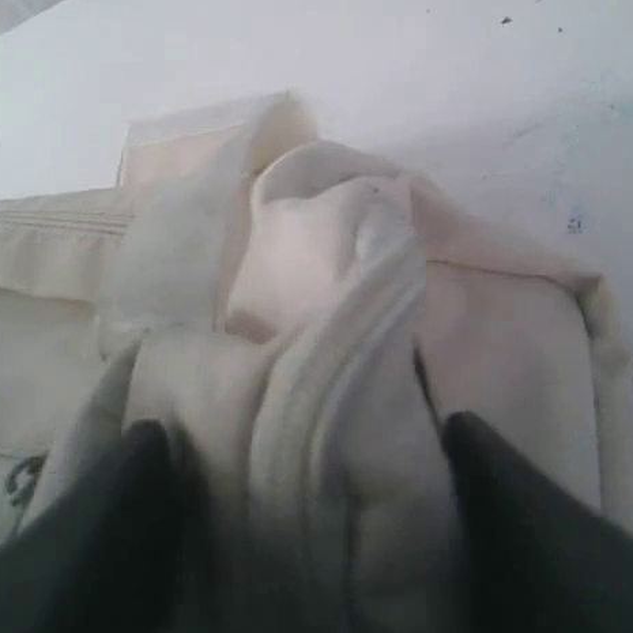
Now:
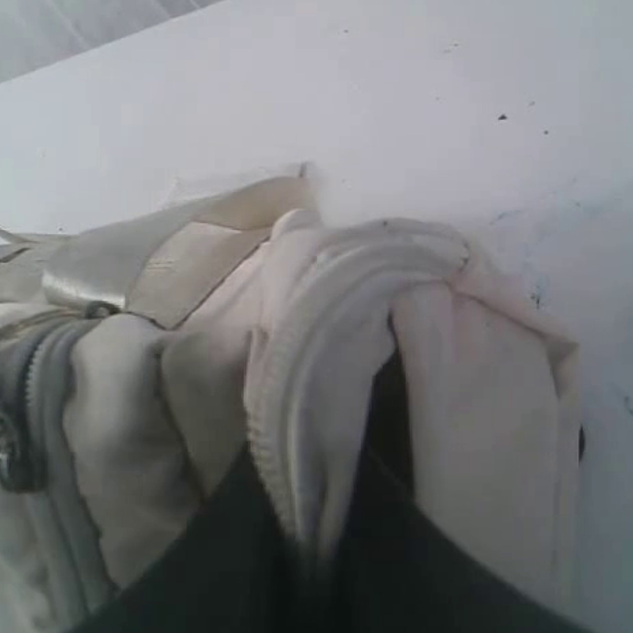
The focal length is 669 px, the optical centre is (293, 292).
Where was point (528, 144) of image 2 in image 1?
[542, 46]
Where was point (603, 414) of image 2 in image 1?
out of view
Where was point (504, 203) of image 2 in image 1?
[522, 117]
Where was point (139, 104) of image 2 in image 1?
[93, 63]
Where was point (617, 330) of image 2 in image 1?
out of view
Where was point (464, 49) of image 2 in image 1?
out of view
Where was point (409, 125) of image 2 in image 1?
[399, 44]
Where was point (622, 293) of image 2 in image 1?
out of view
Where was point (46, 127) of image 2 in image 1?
out of view
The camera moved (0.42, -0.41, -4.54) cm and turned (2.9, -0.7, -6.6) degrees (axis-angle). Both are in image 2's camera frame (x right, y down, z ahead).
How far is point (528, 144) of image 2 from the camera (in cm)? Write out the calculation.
Match in image 1: (542, 46)
Lens distortion: small
Corrected for the turn = (542, 46) rotated by (-2.9, 0.7, 6.6) degrees = (572, 113)
Disparity in x = 572 − 528 = 44 px
Pixels from centre = 572 − 293 = 279 px
Depth = (focal length × move right − pixels from centre × move ahead) / disparity = (669 × 0.42 − 279 × (-4.54)) / 44 = (280.98 − (-1266.66)) / 44 = 1547.64 / 44 = 35.2 cm
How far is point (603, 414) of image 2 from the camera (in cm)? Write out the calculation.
Match in image 1: out of view, so can't triangulate
Depth by eye ≈ 28.0 cm
